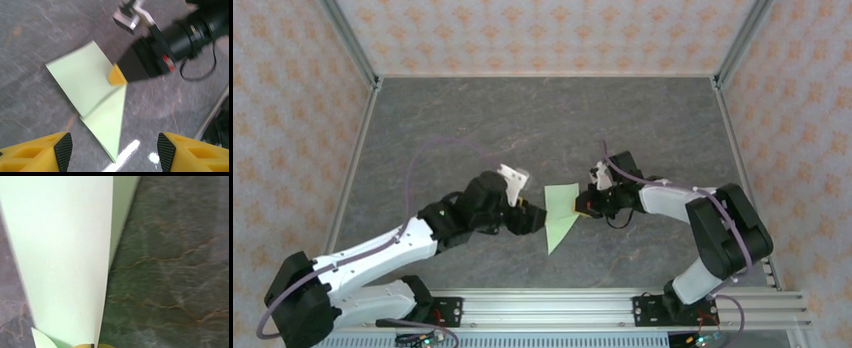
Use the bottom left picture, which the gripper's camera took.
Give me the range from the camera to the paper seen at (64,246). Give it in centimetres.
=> ~14.1 centimetres
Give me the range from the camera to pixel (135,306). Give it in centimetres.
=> ~10.8 centimetres
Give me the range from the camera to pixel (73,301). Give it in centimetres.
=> ~14.9 centimetres
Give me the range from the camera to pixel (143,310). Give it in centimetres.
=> ~10.5 centimetres
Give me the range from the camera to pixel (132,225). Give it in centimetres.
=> ~9.8 centimetres
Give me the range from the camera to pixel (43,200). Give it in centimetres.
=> ~14.4 centimetres
